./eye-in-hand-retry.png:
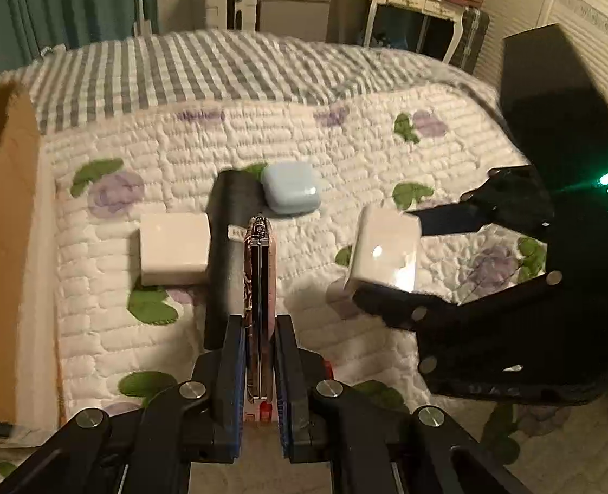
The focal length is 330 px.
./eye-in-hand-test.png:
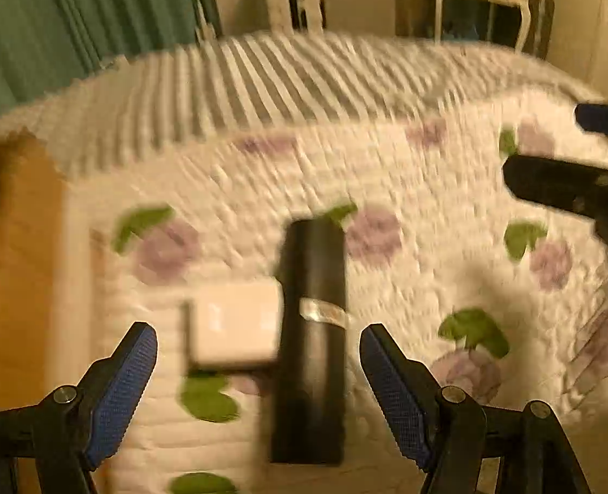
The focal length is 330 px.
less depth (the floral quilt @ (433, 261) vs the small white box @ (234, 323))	the small white box
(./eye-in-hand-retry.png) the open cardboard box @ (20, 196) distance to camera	13.3cm
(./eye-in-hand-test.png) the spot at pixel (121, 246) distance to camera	20.9cm
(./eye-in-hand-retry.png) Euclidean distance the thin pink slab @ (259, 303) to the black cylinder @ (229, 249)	12.5cm
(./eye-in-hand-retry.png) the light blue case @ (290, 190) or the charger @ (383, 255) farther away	the light blue case
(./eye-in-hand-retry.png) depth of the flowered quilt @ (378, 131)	33.2cm
